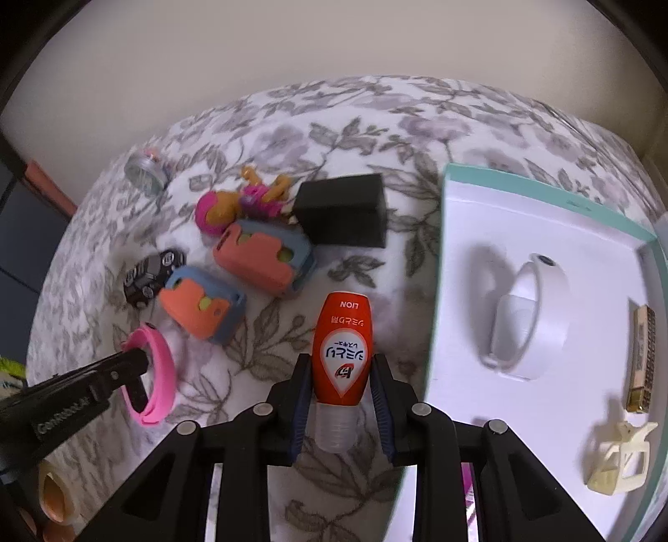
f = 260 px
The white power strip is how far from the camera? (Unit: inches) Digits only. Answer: Can't see any white power strip
Which one is closer to the lens, the teal-rimmed white tray at pixel [459, 175] or point [520, 426], in this image? Answer: point [520, 426]
